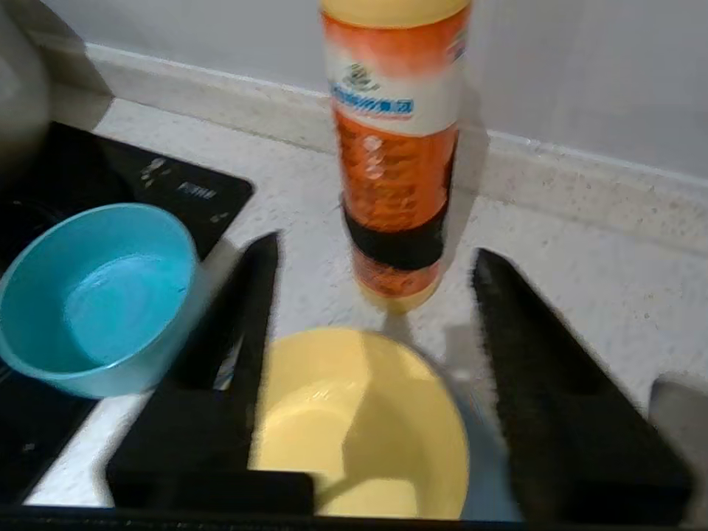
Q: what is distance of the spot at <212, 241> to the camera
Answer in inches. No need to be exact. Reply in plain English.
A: Relative to the camera, the spot at <212, 241> sits at a depth of 14 inches.
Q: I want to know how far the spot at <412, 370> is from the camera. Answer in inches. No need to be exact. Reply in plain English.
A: From the lens, the spot at <412, 370> is about 9 inches away.
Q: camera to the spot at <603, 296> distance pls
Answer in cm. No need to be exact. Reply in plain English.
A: The z-distance from the camera to the spot at <603, 296> is 30 centimeters.
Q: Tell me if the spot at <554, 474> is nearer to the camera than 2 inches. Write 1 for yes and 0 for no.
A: 0
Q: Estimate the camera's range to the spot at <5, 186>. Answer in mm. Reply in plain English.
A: Along the camera's viewing axis, the spot at <5, 186> is 378 millimeters out.
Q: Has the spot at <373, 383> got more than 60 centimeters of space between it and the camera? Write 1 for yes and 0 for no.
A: 0
